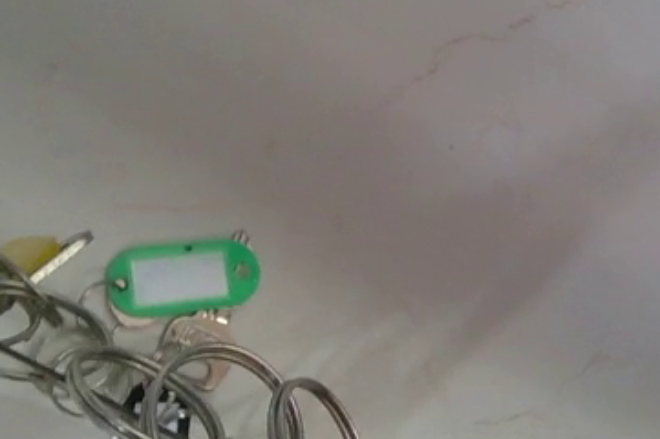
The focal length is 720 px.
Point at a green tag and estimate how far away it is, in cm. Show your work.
Pixel: (158, 280)
Opposite edges: (107, 286), (260, 270)
Size in pixels = √((260 − 107)² + (286 − 270)²) = 154 px
Physical size ≈ 4.9 cm
Depth = focal length × physical size / size in pixels = 720 × 4.9 / 154 = 22.9 cm
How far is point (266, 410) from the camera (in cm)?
24.6
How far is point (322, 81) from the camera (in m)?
0.26
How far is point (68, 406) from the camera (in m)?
0.21
